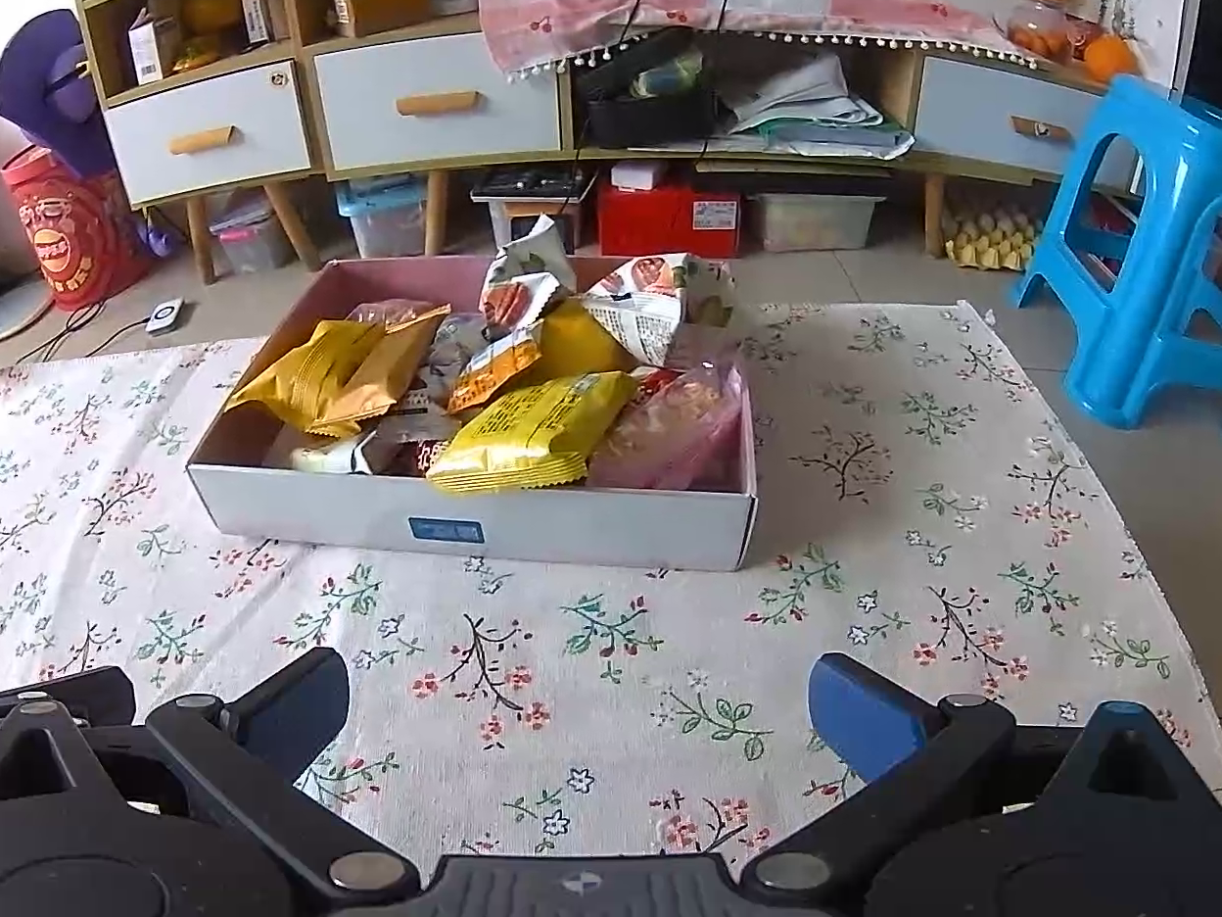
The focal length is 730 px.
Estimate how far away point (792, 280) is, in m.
1.097
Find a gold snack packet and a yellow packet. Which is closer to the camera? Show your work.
Gold snack packet: pixel (383, 377), depth ≈ 31.2 cm
Yellow packet: pixel (535, 439), depth ≈ 26.0 cm
Compare the depths: 26.0 < 31.2
Closer to the camera: yellow packet
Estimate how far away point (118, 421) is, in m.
0.408
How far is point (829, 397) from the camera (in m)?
0.389
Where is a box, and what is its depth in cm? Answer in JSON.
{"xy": [377, 5], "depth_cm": 85.5}
